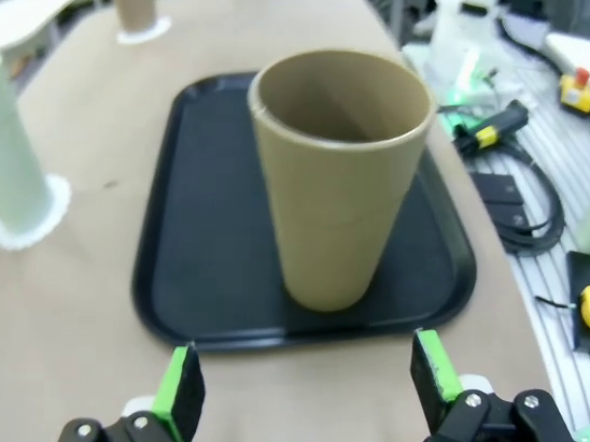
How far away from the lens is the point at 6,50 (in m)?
0.743

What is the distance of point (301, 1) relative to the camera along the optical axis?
65.2 cm

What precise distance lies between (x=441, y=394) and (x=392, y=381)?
0.156m

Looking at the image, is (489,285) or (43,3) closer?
(489,285)

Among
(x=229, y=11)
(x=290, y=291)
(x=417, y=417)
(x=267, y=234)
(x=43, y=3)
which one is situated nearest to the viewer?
(x=417, y=417)

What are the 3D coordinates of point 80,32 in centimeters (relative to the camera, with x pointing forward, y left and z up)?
(64.1, 43.0, 37.9)

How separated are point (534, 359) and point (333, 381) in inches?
6.05

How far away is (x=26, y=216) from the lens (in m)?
0.314

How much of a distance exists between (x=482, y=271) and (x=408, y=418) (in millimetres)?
135

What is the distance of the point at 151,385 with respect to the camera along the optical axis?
240 millimetres

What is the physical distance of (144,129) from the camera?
41.6 cm

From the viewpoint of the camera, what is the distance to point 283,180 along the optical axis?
0.564 ft

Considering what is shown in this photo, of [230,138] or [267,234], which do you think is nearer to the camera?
[267,234]

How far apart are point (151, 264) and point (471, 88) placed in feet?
2.117

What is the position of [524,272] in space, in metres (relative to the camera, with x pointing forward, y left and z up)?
(0.459, -0.307, -0.070)

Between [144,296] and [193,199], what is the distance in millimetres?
105

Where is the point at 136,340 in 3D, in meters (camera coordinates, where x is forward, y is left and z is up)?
(0.261, 0.115, -0.088)

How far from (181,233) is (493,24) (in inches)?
26.27

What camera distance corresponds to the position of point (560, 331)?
40.0cm

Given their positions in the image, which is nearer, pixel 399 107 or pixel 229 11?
pixel 399 107

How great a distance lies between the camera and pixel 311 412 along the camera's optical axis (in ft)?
0.756

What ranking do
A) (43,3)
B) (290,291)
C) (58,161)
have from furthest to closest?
(43,3) → (58,161) → (290,291)

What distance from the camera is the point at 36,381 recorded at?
9.19 inches
